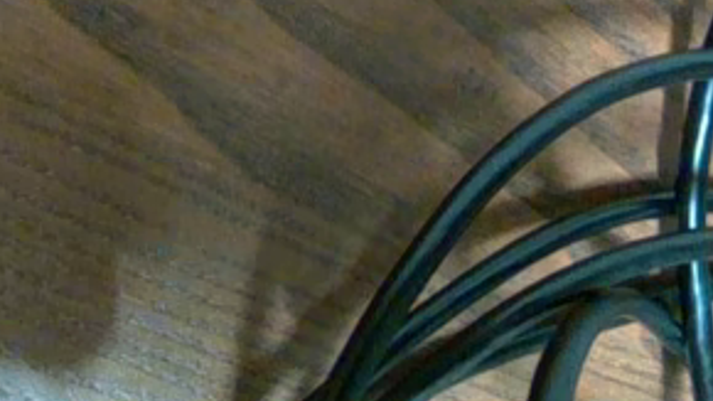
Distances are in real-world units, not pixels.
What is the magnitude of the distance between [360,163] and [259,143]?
16mm

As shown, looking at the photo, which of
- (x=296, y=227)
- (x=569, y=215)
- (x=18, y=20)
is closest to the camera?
(x=18, y=20)

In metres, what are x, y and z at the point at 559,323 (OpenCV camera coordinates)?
(0.031, 0.019, 0.130)

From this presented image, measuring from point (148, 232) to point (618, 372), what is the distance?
3.54 inches

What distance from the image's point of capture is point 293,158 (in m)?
0.12

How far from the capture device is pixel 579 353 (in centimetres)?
12.8

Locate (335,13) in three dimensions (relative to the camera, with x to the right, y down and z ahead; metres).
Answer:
(-0.003, -0.026, 0.114)

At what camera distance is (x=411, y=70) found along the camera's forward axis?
12.1 cm

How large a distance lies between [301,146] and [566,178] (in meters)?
0.05

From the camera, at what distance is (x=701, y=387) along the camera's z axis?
151mm

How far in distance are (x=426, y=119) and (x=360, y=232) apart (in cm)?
2.0

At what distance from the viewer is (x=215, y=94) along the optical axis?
4.25 inches

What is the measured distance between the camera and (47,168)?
100mm

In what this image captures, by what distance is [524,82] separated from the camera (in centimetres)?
13.0

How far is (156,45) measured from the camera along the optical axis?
10.3cm

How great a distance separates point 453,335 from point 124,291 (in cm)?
5.0

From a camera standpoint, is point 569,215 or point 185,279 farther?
point 569,215

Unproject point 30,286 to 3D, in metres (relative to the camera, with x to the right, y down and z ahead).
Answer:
(-0.044, 0.012, 0.101)

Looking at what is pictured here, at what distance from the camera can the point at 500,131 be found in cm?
12.9

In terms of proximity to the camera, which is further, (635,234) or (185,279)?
(635,234)

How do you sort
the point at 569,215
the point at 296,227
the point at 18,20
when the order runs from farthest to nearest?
1. the point at 569,215
2. the point at 296,227
3. the point at 18,20

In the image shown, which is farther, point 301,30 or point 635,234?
point 635,234
